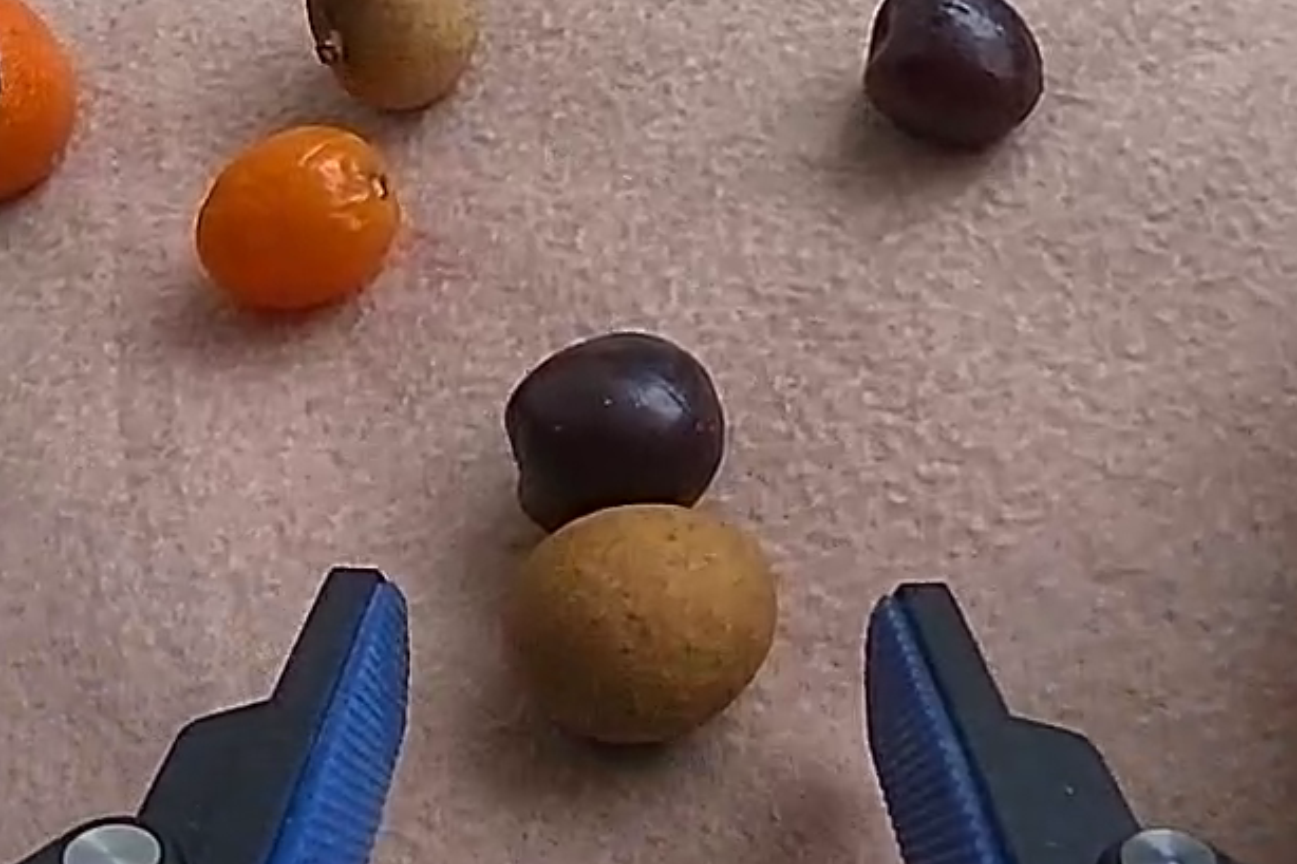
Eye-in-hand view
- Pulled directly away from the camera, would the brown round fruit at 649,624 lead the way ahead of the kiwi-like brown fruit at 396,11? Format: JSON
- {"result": "no"}
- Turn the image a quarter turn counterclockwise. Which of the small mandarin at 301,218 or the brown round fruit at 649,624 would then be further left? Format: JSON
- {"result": "the small mandarin"}
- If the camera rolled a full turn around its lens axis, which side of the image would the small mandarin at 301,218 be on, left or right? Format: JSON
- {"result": "left"}
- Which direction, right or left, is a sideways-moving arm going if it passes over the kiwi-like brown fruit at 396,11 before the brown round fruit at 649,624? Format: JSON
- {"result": "right"}
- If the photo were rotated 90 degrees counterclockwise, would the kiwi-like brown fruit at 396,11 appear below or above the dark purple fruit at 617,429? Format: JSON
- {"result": "below"}
